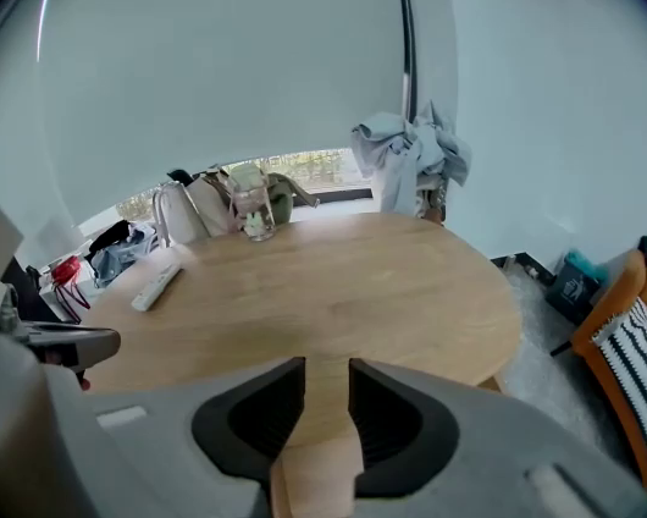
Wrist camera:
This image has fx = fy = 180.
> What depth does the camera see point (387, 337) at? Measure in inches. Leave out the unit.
8.5
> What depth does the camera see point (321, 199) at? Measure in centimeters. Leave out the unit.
84.0
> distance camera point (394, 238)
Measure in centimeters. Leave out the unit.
41.5
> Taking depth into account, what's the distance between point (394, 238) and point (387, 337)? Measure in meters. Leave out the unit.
0.263
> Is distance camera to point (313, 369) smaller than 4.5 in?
No.
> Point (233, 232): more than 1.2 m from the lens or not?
No.
